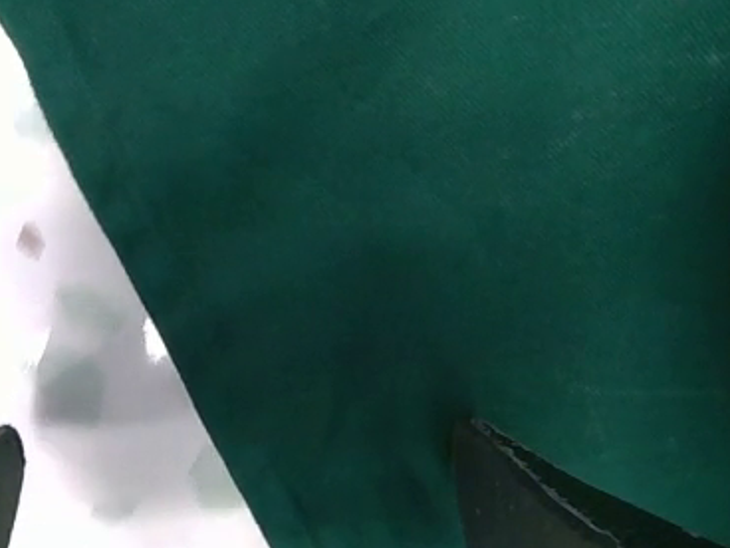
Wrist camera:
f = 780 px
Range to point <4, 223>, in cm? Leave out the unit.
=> 13.4
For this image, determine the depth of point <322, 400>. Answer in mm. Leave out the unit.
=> 149
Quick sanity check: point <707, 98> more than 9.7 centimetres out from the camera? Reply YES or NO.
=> YES
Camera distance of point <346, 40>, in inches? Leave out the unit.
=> 4.9
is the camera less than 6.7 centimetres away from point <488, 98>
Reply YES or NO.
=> NO
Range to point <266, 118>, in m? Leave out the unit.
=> 0.129
